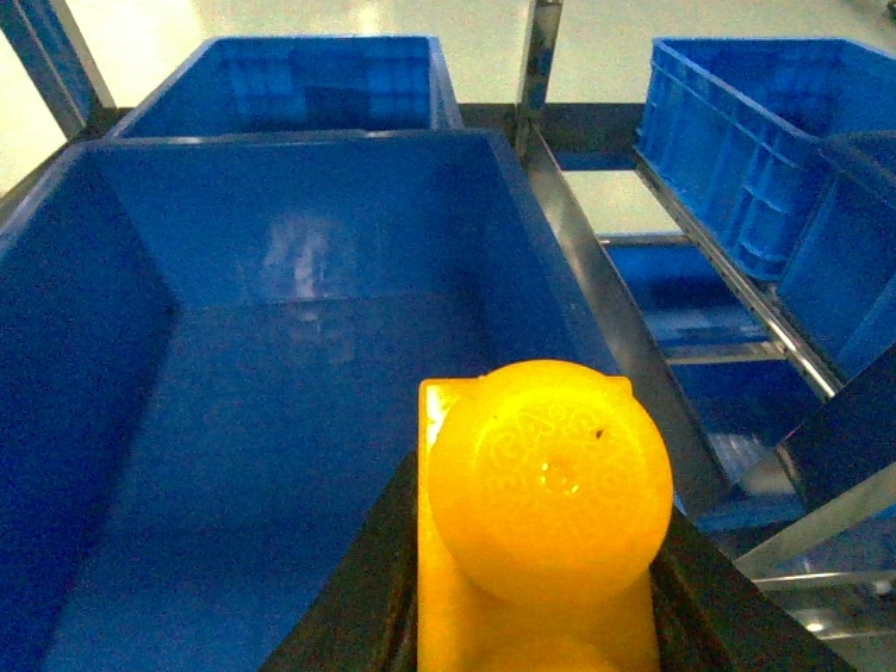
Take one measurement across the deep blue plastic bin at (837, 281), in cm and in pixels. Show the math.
True size ≈ 20.1 cm
Endpoints: (837, 139), (837, 363)
Apparent size = 363 - 139 = 224 px
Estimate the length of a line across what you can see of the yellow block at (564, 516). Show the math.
True size ≈ 3.2 cm
Endpoints: (419, 516), (669, 516)
Apparent size = 669 - 419 = 250 px
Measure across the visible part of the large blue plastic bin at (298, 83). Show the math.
True size ≈ 32.8 cm
Endpoints: (158, 88), (448, 79)
Apparent size = √((448 - 158)² + (88 - 79)²) = 290 px
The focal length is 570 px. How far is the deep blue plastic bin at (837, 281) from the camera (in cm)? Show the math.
Distance from the camera = focal length × true size / apparent size = 570 × 20.1 / 224 = 51.1 cm
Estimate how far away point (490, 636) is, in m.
0.066
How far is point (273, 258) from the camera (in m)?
0.535
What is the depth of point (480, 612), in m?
0.067
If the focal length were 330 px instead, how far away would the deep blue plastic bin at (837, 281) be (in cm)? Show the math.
Distance from the camera = focal length × true size / apparent size = 330 × 20.1 / 224 = 29.6 cm
